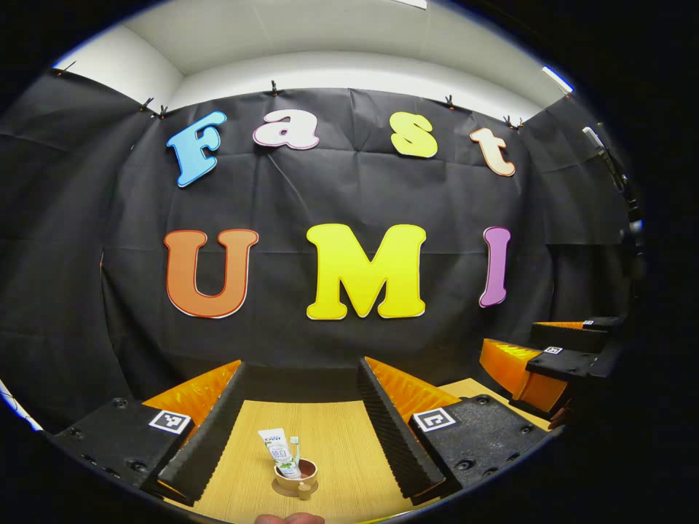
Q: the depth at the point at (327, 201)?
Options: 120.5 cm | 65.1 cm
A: 65.1 cm
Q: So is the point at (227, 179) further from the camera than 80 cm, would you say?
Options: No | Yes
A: No
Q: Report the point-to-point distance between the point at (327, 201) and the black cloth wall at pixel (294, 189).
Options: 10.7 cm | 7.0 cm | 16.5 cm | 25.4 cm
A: 10.7 cm
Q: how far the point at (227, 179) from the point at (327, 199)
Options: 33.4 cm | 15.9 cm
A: 33.4 cm
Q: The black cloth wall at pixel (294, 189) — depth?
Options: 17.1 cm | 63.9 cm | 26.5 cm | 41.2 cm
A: 63.9 cm
